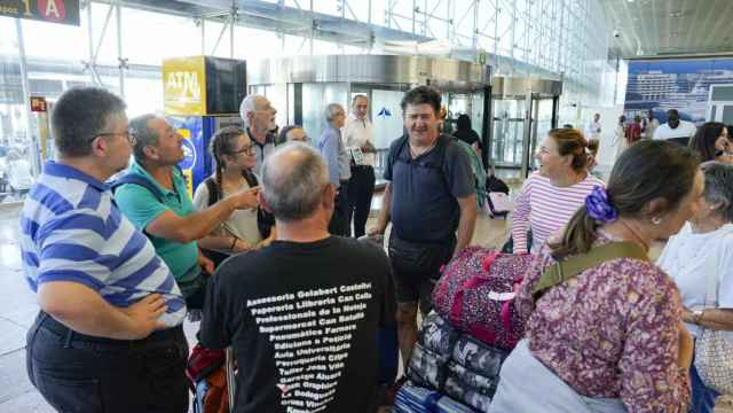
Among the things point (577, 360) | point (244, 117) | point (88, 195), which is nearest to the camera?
point (577, 360)

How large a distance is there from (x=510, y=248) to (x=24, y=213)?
8.08 feet

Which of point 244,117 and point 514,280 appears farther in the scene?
point 244,117

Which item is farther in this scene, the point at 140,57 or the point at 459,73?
the point at 459,73

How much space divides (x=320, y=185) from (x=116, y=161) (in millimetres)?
683

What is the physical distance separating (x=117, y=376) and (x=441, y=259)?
1606mm

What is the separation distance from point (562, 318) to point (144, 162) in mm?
1723

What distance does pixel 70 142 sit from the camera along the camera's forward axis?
141 centimetres

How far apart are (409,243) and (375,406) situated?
4.18 feet

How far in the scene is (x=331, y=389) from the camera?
51.9 inches

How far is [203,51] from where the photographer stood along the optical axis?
351 inches

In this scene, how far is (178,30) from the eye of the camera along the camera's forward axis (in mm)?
8789

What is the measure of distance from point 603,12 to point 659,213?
1252 inches

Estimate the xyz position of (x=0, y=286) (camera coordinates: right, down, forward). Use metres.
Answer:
(-3.27, 0.71, 4.48)

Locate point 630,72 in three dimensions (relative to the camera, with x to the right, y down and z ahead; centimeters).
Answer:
(395, -200, 751)

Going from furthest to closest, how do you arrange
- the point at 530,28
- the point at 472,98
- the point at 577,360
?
the point at 530,28 → the point at 472,98 → the point at 577,360

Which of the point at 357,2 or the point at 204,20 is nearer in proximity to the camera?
the point at 204,20

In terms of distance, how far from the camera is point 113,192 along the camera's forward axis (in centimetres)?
204

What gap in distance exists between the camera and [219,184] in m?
2.54

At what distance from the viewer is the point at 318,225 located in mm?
1276

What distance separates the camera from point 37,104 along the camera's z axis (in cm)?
677

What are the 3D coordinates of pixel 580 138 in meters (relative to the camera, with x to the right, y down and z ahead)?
(1.11, -0.35, 2.60)

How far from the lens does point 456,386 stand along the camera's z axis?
1.67 metres
